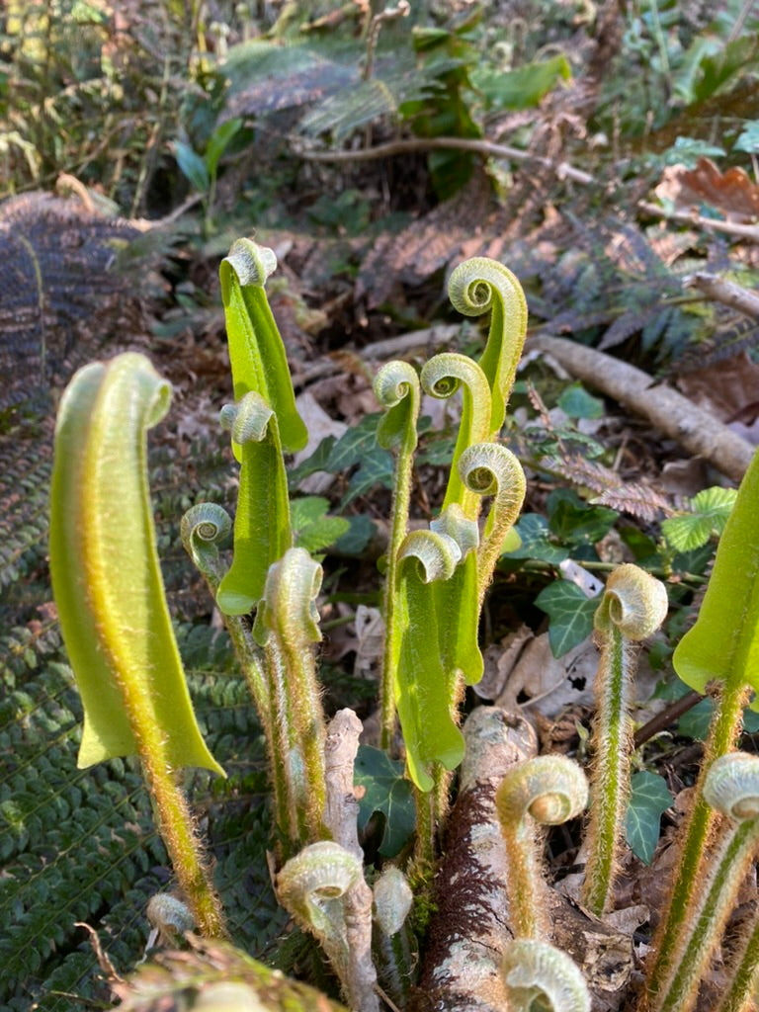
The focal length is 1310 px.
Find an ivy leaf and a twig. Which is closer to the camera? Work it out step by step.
Ivy leaf: at (384, 798), depth ~ 40.6 cm
Twig: at (447, 144), depth ~ 81.2 cm
Comparison: 40.6 < 81.2
Closer to the camera: ivy leaf
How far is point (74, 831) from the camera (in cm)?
42.7
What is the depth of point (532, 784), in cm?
29.1
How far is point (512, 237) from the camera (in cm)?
75.2
